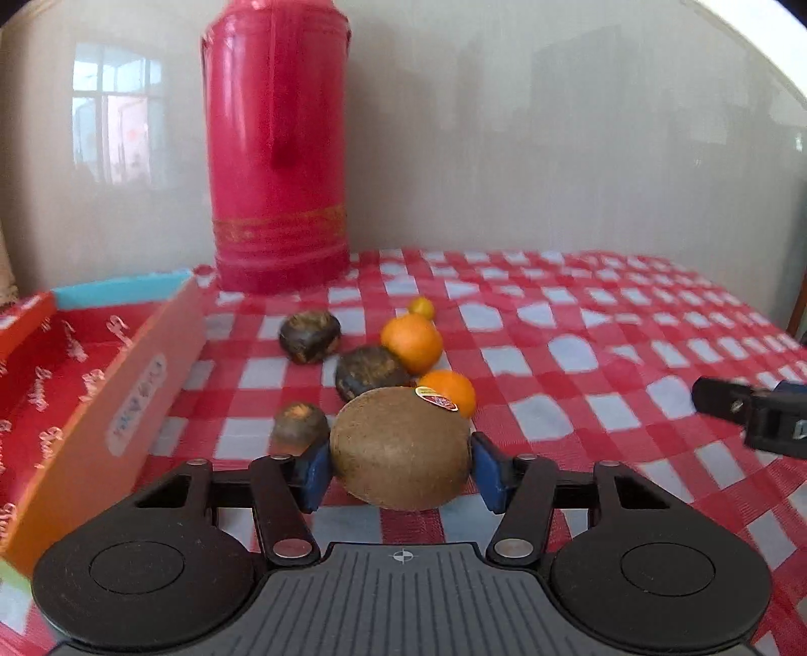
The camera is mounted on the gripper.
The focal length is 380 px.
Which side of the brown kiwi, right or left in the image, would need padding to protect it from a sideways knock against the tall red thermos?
left
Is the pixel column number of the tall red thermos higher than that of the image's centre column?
no
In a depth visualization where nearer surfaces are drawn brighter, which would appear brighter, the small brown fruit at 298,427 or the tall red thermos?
the small brown fruit
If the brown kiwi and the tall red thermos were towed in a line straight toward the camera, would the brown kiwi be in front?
yes
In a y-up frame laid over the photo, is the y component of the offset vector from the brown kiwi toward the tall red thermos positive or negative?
positive
